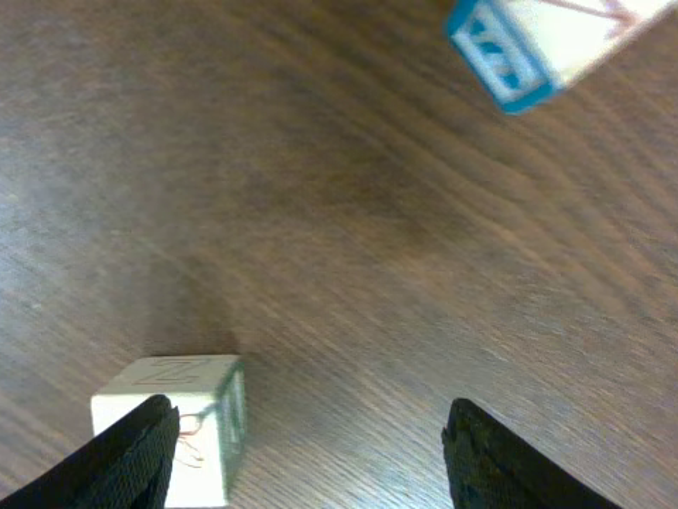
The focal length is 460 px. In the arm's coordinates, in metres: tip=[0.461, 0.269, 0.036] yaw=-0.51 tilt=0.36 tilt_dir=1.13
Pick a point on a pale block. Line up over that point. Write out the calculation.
Pale block: at (201, 379)
Going straight down, the gripper lands at: (312, 358)
Gap right in the image: about -0.029 m
Gap up in the image: about 0.000 m
Image right, in the arm's axes = (cos(yaw), sin(yaw)) = (cos(-0.51), sin(-0.51)) = (0.873, -0.488)
Image up, in the arm's axes = (-sin(yaw), cos(yaw)) = (0.488, 0.873)
Move = gap right * image right + gap up * image up = -0.029 * (0.873, -0.488) + 0.000 * (0.488, 0.873) = (-0.025, 0.014) m
Target = tip + move = (0.461, 0.269) + (-0.025, 0.014) = (0.436, 0.283) m
Distance to move = sqrt((-0.025)^2 + 0.014^2) = 0.029 m
Already lined up (within 0.02 m)? 0.029 >= 0.02, so no
